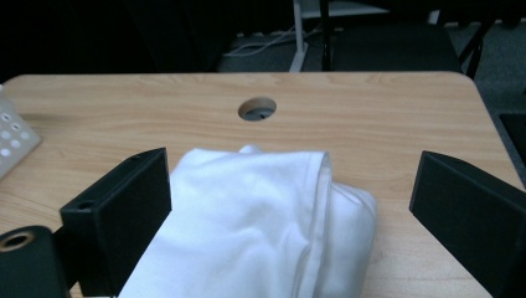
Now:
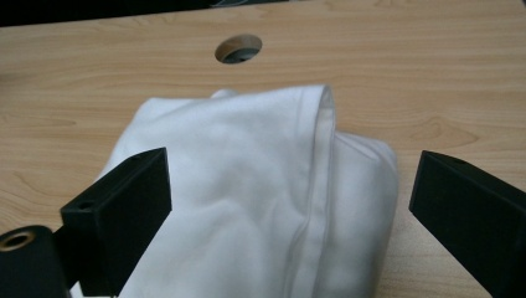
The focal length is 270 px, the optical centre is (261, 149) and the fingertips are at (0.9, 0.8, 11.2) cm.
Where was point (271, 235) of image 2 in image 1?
[284, 254]
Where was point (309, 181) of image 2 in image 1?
[312, 217]
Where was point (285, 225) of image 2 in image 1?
[295, 247]
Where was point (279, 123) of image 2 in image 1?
[293, 175]
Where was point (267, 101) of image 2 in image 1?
[285, 159]
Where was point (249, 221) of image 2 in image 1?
[268, 244]
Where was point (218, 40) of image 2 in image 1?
[241, 100]
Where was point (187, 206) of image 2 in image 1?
[223, 232]
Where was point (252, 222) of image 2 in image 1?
[270, 245]
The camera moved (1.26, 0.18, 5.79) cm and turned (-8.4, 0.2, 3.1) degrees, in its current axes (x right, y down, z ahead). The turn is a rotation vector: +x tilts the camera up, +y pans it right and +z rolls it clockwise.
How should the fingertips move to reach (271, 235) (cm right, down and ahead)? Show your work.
Match in image 1: (284, 254)
Lens distortion: small
With the camera's turn undone = (284, 254) rotated by (8.4, -0.2, -3.1) degrees = (286, 209)
Shift in y = 209 − 235 = -26 px
Pixels from centre = 209 − 149 = 60 px
Depth = (focal length × move down − pixels from centre × move ahead) ÷ shift = (270 × 0.18 − 60 × 5.79) ÷ (-26) = (48.6 − 347.4) ÷ (-26) = -298.8 ÷ (-26) = 11.5 cm
Right of the camera = (x − centre x) × depth ÷ focal length = (271 − 261) × 11.5 ÷ 270 = 0.4 cm
Down from the camera = (y − centre y) × depth ÷ focal length = (235 − 149) × 11.5 ÷ 270 = 3.7 cm
From the fingertips = (right, down, depth) − fingertips = (0.4, 3.7, 11.5) − (0.9, 0.8, 11.2) = (-0.5, 2.9, 0.3) cm
Would the fingertips close on that exact spot? no
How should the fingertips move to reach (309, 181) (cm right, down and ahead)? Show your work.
Match in image 1: (312, 217)
Lens distortion: small
With the camera's turn undone = (312, 217) rotated by (8.4, -0.2, -3.1) degrees = (312, 173)
Shift in y = 173 − 181 = -8 px, too small to triangulate
Estimated depth ≈ 12.0 cm
Right of the camera = (x − centre x) × depth ÷ focal length = (309 − 261) × 12.0 ÷ 270 = 2.1 cm
Down from the camera = (y − centre y) × depth ÷ focal length = (181 − 149) × 12.0 ÷ 270 = 1.4 cm
From the fingertips = (right, down, depth) − fingertips = (2.1, 1.4, 12.0) − (0.9, 0.8, 11.2) = (1.2, 0.6, 0.8) cm
Would the fingertips close on that exact spot? maybe
